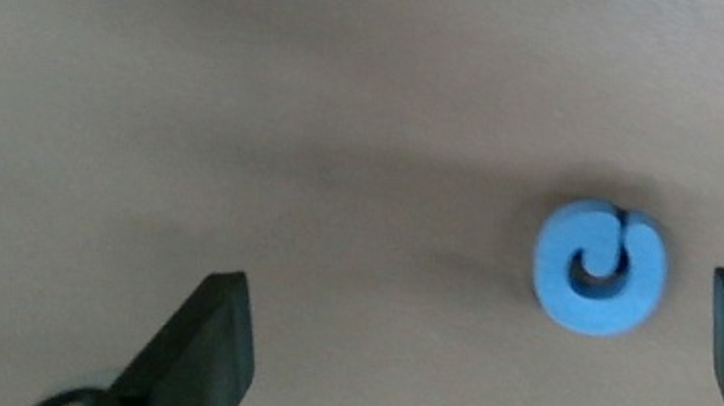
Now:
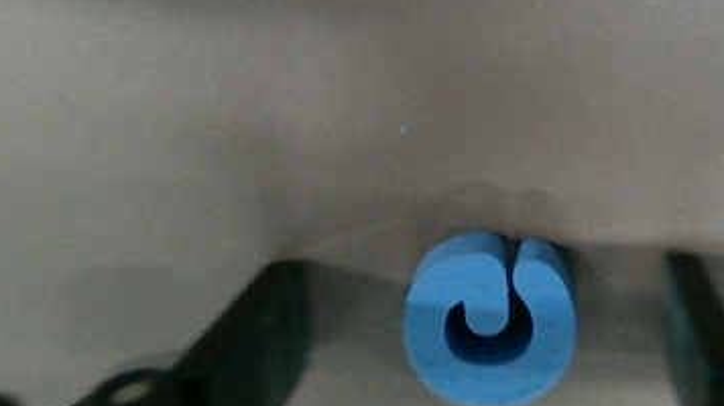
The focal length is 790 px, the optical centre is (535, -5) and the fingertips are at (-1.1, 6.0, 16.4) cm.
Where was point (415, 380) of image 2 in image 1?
[535, 305]
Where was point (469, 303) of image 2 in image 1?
[589, 249]
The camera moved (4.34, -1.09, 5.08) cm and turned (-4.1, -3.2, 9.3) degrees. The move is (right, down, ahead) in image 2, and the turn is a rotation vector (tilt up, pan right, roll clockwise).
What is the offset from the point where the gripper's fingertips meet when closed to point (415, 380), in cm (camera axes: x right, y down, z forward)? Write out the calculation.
Same point in image 1: (535, 305)
Lens distortion: small
Corrected for the turn = (535, 305) rotated by (4.1, 3.2, -9.3) degrees = (623, 235)
Disparity in x = 623 - 415 = 208 px
Pixels from centre = 623 - 535 = 88 px
Depth = (focal length * move right - pixels from centre * move ahead) / disparity = (790 * 4.34 - 88 * 5.08) / 208 = (3428.6 - 447.04) / 208 = 2981.56 / 208 = 14.3 cm
Right of the camera = (x - centre x) * depth / focal length = (415 - 535) * 14.3 / 790 = -2.2 cm
Down from the camera = (y - centre y) * depth / focal length = (380 - (-5)) * 14.3 / 790 = 7.0 cm
Offset = (right, down, depth) - fingertips = (-2.2, 7.0, 14.3) - (-1.1, 6.0, 16.4) = (-1.1, 1.0, -2.1) cm
Between the fingers? yes
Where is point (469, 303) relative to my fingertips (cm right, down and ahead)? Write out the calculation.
Same point in image 1: (589, 249)
Lens distortion: small
Corrected for the turn = (589, 249) rotated by (4.1, 3.2, -9.3) degrees = (667, 174)
Disparity in x = 667 - 469 = 198 px
Pixels from centre = 667 - 535 = 132 px
Depth = (focal length * move right - pixels from centre * move ahead) / disparity = (790 * 4.34 - 132 * 5.08) / 198 = (3428.6 - 670.56) / 198 = 2758.04 / 198 = 13.9 cm
Right of the camera = (x - centre x) * depth / focal length = (469 - 535) * 13.9 / 790 = -1.2 cm
Down from the camera = (y - centre y) * depth / focal length = (303 - (-5)) * 13.9 / 790 = 5.4 cm
Offset = (right, down, depth) - fingertips = (-1.2, 5.4, 13.9) - (-1.1, 6.0, 16.4) = (-0.1, -0.6, -2.5) cm
Between the fingers? yes
